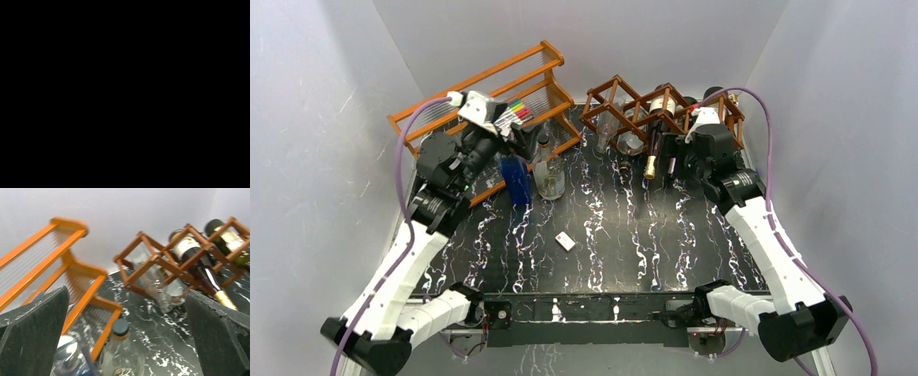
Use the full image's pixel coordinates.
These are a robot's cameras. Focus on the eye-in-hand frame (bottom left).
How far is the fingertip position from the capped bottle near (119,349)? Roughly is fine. About 0.23 m straight-line.
